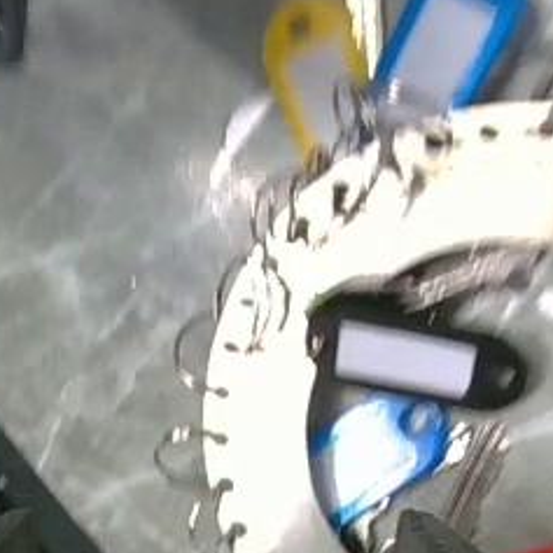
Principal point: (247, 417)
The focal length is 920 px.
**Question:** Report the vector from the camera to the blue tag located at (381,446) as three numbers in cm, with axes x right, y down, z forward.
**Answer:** (3.2, 0.7, 21.4)

